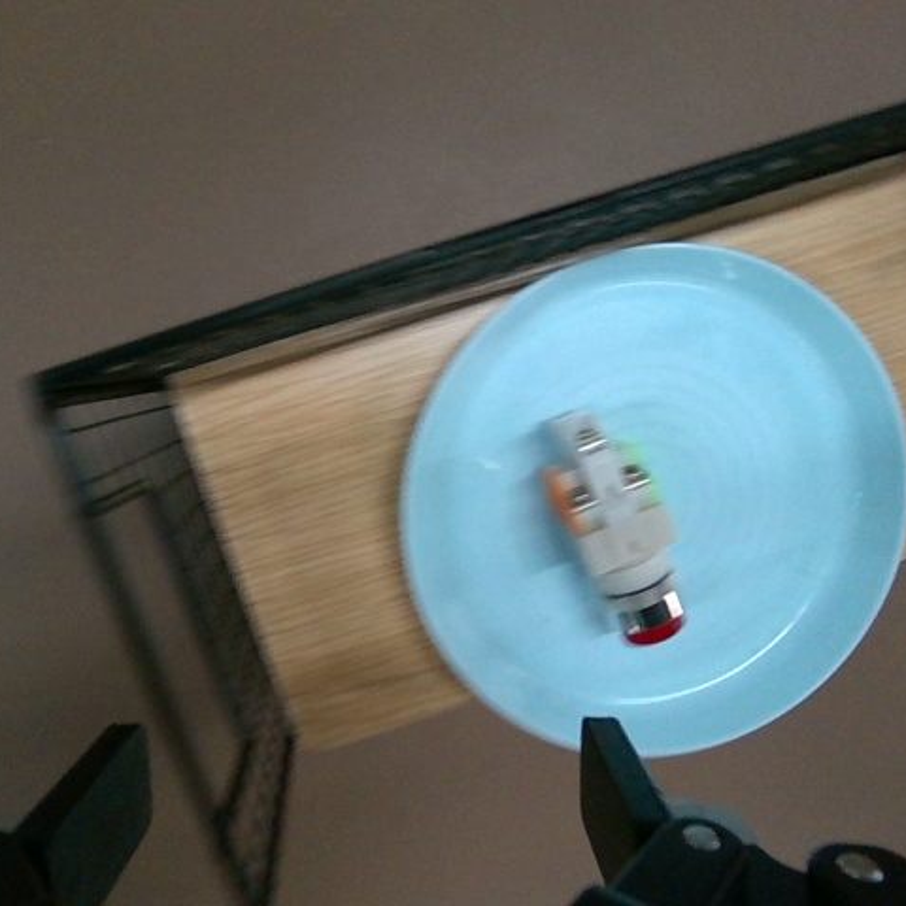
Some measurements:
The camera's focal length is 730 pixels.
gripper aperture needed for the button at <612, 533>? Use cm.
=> 3.3
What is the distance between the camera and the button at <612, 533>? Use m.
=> 0.249
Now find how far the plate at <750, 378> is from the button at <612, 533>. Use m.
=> 0.079
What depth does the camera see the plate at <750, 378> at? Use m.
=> 0.265
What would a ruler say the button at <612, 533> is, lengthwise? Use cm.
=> 8.7
